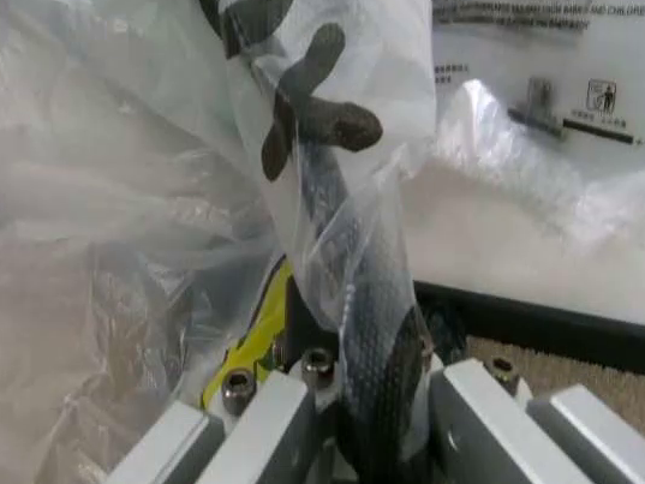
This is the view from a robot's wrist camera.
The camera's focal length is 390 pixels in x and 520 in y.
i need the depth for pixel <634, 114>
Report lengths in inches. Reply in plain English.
Pixel <634, 114> lies at roughly 9.4 inches from the camera.
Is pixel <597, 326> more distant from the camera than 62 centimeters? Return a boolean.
False
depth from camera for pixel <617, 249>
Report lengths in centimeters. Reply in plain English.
Pixel <617, 249> appears at a camera distance of 37.7 centimeters.
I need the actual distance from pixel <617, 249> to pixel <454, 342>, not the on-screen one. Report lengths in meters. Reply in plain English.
Measured in 3D, the distance from pixel <617, 249> to pixel <454, 342> is 0.167 meters.
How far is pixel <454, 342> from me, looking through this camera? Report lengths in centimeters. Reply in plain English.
Seen from the camera, pixel <454, 342> lies at a depth of 45.8 centimeters.
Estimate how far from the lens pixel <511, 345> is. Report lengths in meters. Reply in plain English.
From the lens, pixel <511, 345> is about 0.462 meters away.
